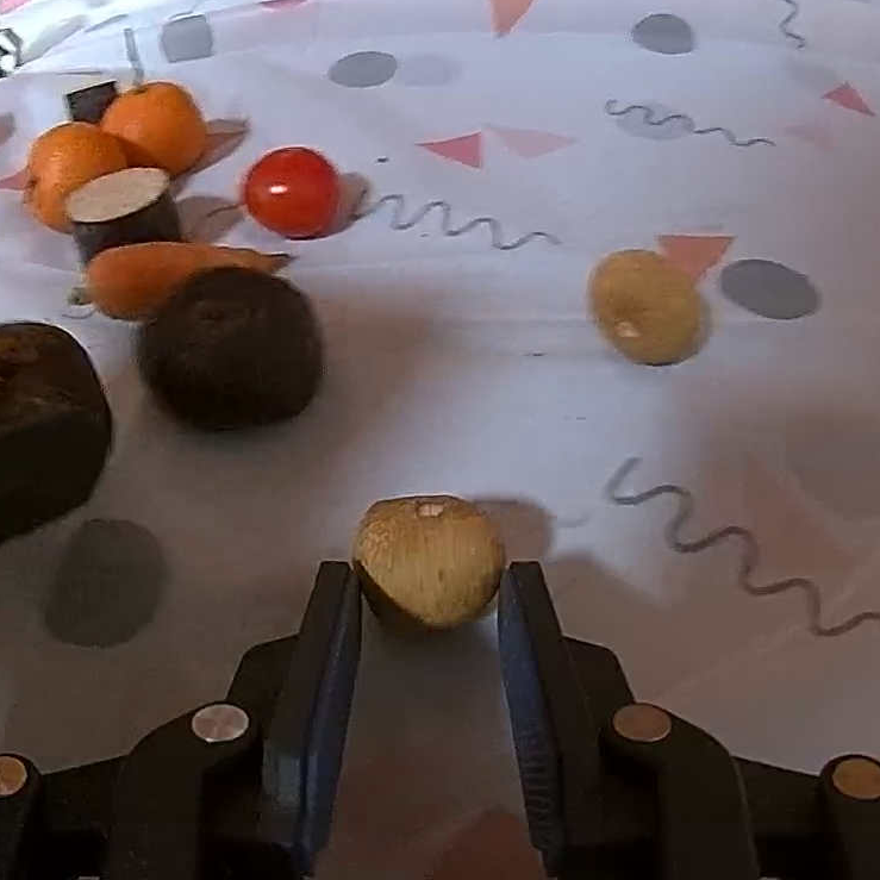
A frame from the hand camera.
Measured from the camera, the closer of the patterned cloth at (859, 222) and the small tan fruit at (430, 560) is the small tan fruit.
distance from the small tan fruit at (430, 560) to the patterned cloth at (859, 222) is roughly 0.192 metres
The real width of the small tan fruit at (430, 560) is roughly 0.026 metres.
